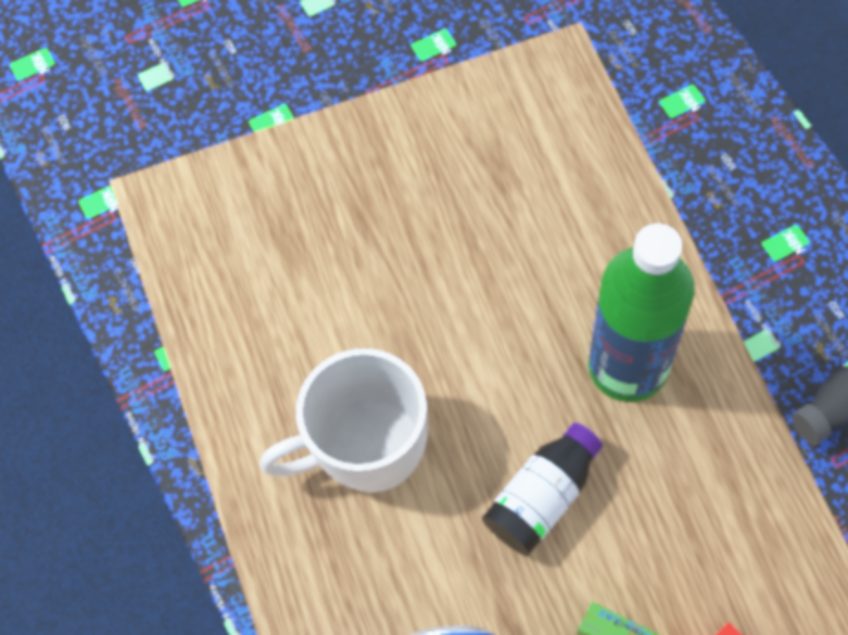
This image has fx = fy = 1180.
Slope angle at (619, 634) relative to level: 0°
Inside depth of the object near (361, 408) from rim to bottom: 0.079 m
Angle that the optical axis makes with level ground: 65°
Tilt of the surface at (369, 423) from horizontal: 0°
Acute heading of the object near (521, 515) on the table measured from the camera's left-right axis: 50°
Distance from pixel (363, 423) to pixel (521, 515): 0.157 m
